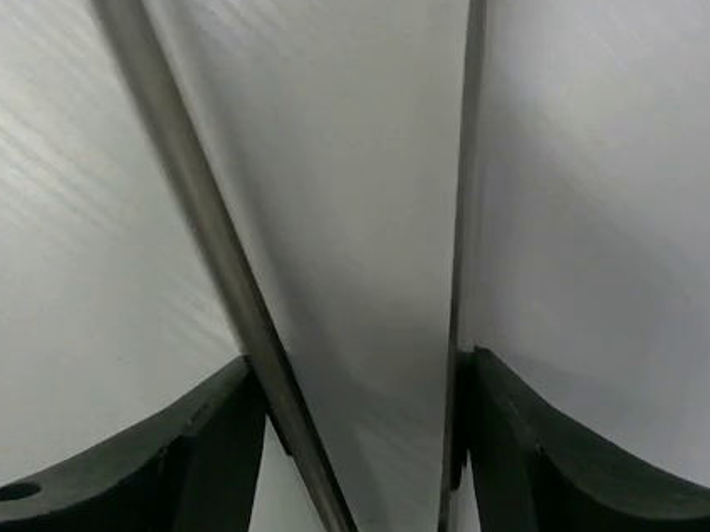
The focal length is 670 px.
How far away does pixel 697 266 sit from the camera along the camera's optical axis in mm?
142

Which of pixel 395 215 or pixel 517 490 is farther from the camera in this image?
pixel 395 215

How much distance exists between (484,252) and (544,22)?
0.05 m

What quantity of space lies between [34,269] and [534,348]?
0.371 ft

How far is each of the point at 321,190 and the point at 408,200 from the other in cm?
1.9

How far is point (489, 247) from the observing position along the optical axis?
0.14 m

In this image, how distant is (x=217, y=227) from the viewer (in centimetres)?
13.8

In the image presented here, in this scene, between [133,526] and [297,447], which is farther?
[297,447]

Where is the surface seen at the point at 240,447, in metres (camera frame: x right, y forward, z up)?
(-0.020, 0.118, -0.032)

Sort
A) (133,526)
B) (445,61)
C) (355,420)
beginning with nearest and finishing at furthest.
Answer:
(133,526)
(445,61)
(355,420)

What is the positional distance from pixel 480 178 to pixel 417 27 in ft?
0.11

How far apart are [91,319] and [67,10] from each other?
65mm

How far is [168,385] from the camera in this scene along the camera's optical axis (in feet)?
0.51

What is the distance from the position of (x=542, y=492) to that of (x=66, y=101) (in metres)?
0.11

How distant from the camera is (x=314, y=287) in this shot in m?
0.15

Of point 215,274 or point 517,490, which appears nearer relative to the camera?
point 517,490

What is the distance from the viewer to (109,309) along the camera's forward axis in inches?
5.94

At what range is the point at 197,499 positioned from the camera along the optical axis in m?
0.09

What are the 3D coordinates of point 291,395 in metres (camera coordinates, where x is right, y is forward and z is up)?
(-0.014, 0.150, -0.029)

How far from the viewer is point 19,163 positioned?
0.14m

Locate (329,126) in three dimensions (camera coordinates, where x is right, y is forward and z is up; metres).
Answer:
(-0.005, 0.138, 0.029)

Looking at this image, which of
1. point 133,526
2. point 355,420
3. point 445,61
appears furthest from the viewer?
point 355,420

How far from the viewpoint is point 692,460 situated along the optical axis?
15.6 centimetres
